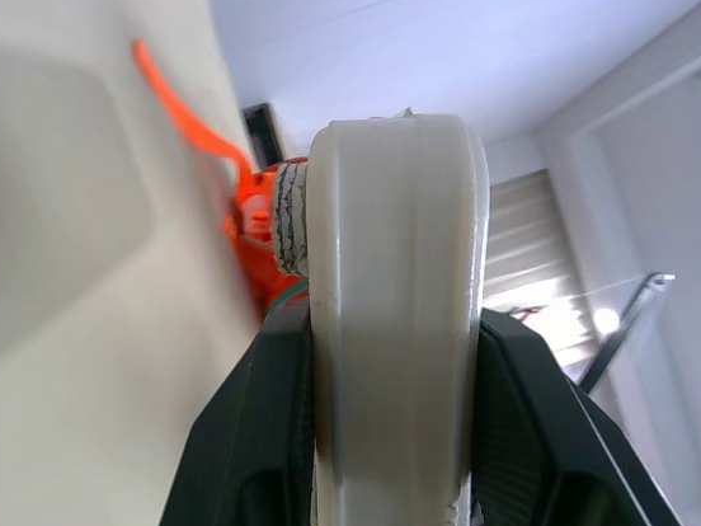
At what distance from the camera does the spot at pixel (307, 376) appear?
6.8 cm
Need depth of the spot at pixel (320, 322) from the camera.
7.5 cm
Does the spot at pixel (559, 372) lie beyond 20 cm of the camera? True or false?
false
